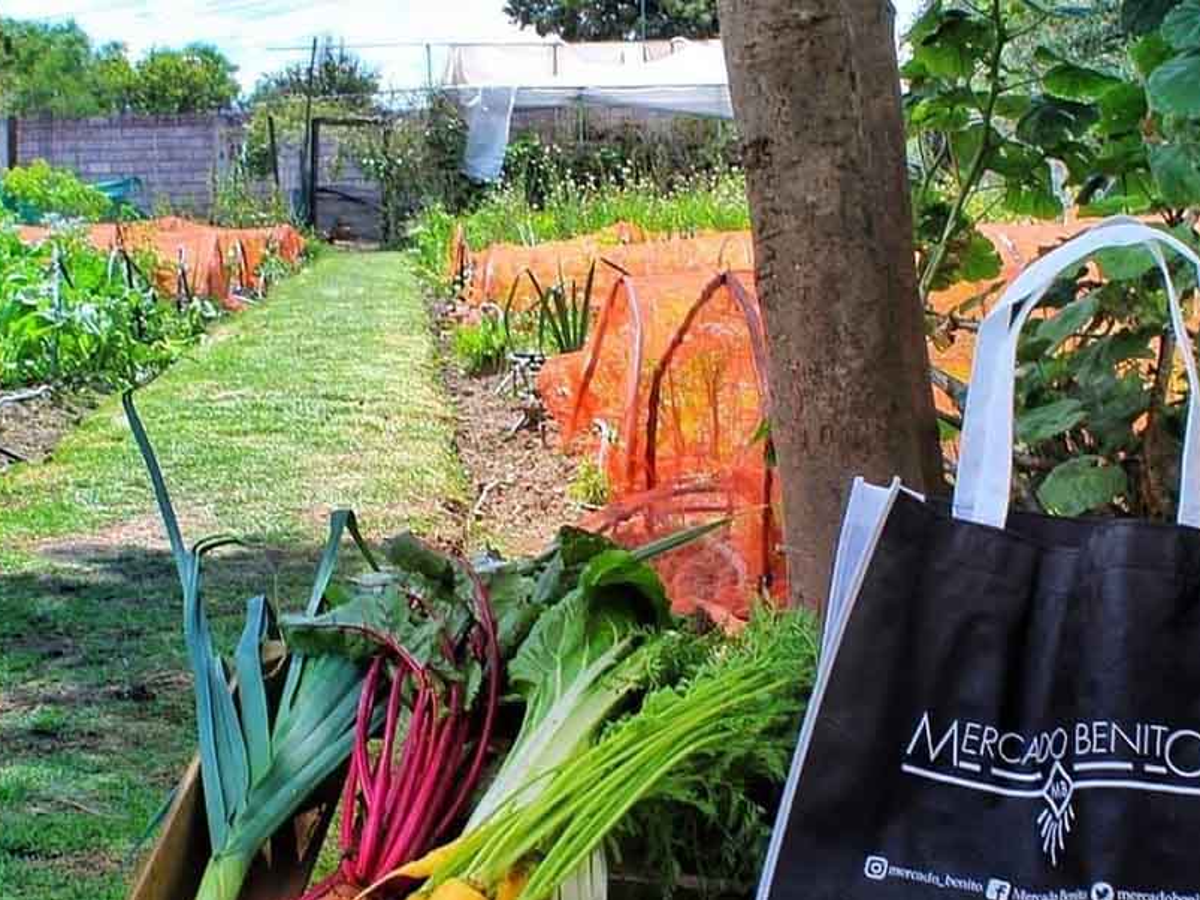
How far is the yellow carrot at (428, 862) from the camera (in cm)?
251.4
